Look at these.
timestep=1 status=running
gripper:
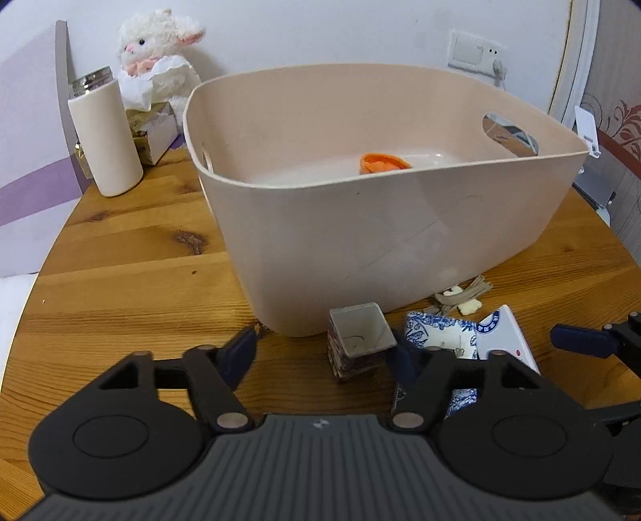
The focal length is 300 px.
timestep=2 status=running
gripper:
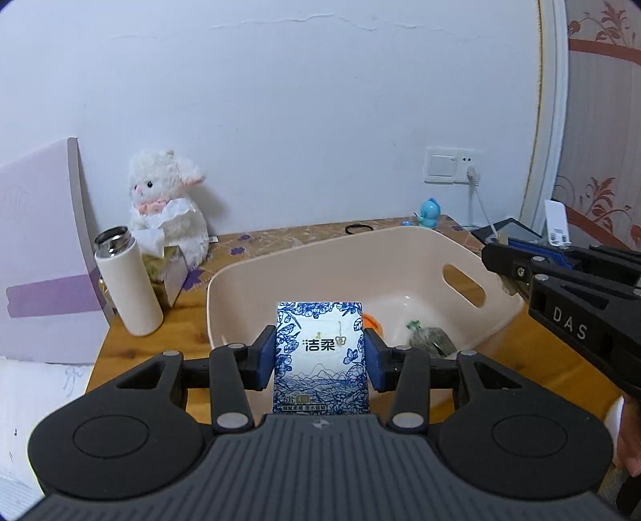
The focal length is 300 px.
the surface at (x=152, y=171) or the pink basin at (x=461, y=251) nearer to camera The pink basin at (x=461, y=251) is closer to the camera.
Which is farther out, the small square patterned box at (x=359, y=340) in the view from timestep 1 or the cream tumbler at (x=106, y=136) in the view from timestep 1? The cream tumbler, I'd say.
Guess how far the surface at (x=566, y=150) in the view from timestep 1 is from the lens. Somewhere near 18.5 centimetres.
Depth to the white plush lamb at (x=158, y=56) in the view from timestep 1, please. Depth: 32.6 centimetres.
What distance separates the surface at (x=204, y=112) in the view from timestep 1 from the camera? It's about 20.0 centimetres away.
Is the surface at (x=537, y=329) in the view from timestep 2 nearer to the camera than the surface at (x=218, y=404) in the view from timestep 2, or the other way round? It's the surface at (x=218, y=404) in the view from timestep 2.
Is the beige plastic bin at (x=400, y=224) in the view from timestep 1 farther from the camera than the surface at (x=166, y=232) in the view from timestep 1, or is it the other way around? Farther: the surface at (x=166, y=232) in the view from timestep 1
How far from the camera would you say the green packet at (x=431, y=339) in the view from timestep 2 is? The green packet at (x=431, y=339) in the view from timestep 2 sits about 34.5 centimetres away.
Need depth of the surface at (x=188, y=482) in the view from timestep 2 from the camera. I'd say 3.8 centimetres.
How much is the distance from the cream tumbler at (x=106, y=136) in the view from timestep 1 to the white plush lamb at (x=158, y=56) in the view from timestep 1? Around 19.4 centimetres, point to point.
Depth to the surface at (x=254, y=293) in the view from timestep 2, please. 33.9 centimetres, roughly.
